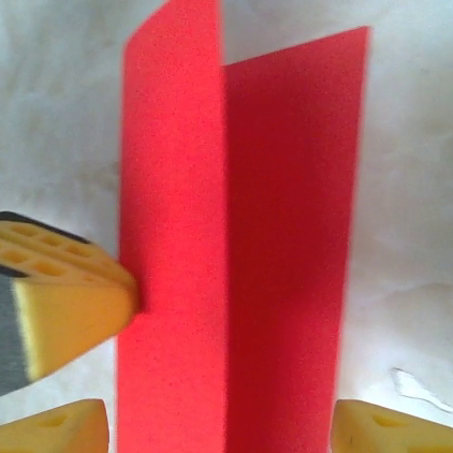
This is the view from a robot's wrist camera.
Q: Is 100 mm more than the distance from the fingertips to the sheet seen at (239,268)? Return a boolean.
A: true
